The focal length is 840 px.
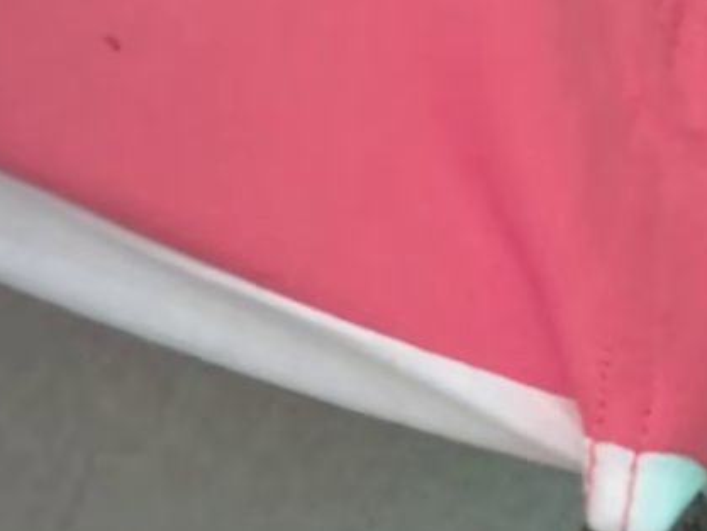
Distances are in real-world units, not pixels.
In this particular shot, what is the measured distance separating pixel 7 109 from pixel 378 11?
0.069m

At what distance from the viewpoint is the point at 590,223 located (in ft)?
0.388

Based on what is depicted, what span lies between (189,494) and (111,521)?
0.017 meters

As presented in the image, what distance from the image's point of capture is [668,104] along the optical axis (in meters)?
0.148

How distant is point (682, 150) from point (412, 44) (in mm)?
51

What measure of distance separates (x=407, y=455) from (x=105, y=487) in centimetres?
6.1

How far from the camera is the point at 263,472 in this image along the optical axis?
171 millimetres

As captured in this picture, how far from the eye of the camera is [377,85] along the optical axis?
0.162m

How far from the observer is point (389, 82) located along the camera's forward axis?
16.1 cm

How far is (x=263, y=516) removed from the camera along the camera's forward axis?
16.8cm

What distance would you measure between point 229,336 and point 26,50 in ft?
0.258

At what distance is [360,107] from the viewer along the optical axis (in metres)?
0.161

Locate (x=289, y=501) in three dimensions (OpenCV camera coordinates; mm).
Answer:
(-13, 45, 167)

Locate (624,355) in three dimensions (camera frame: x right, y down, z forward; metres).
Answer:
(0.032, 0.010, 0.101)

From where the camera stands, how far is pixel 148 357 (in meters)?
0.187

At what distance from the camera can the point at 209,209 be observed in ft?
0.526

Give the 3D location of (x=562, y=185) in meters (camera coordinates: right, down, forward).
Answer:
(0.029, -0.012, 0.123)
